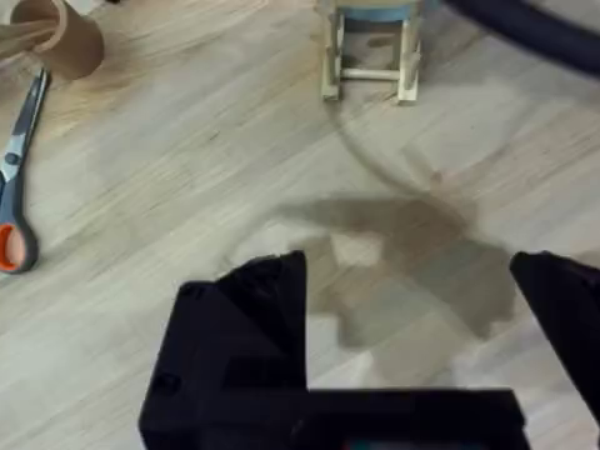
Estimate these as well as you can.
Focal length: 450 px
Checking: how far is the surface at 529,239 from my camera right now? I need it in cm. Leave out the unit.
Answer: 39.0
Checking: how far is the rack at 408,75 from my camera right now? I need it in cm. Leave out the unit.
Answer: 39.3
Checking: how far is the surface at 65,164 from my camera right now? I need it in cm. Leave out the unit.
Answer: 44.0
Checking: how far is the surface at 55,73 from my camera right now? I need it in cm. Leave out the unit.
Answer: 43.4
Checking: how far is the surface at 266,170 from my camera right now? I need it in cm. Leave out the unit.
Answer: 41.8
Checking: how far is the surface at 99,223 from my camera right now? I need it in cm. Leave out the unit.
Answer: 43.1
